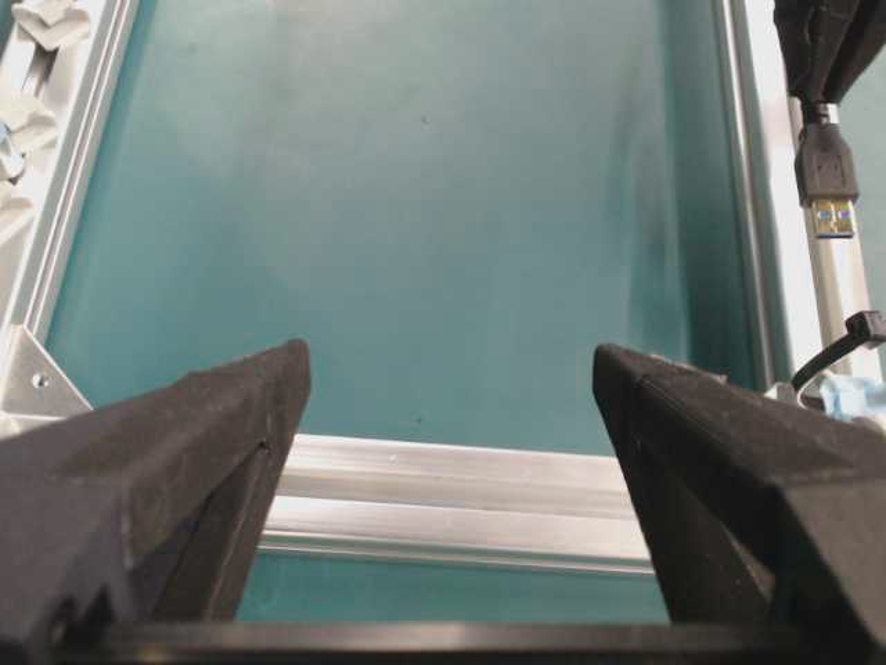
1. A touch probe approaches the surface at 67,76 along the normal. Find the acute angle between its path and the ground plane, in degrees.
87
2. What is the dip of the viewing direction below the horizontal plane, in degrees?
64
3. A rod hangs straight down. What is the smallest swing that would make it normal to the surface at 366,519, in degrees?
3
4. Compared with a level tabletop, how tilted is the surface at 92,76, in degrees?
85
